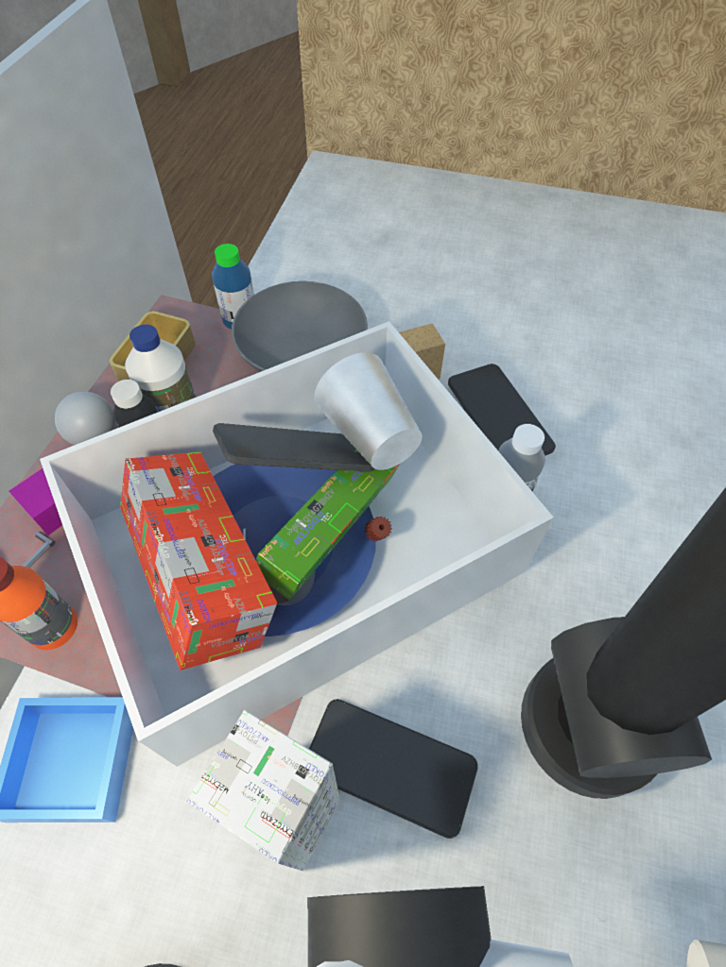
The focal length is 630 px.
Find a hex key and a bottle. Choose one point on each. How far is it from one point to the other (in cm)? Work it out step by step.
Hex key: pixel (42, 550), depth ≈ 68.7 cm
Bottle: pixel (158, 368), depth ≈ 69.8 cm
Offset in the image plane ≈ 23.7 cm
Depth offset = 69.8 − 68.7 = 1.1 cm
Total distance = √(offset in the image plane² + depth offset²) = √(23.7² + 1.1²) = 23.7 cm
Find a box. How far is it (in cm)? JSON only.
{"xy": [268, 791], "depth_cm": 38.8}
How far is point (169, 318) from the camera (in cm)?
84.8
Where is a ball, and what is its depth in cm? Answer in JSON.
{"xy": [83, 417], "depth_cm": 72.2}
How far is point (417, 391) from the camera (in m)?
0.720
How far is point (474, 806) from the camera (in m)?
0.560
